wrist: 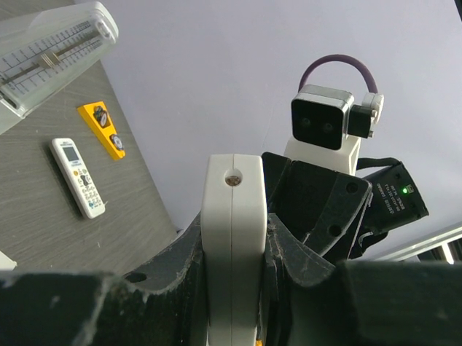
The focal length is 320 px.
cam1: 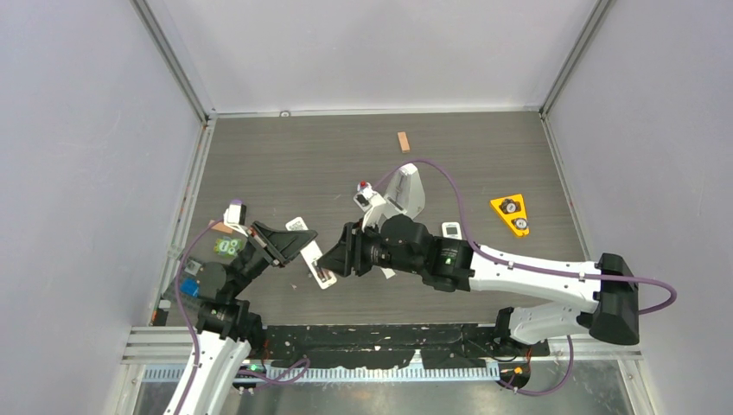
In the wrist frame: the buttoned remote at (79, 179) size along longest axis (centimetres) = 13.0
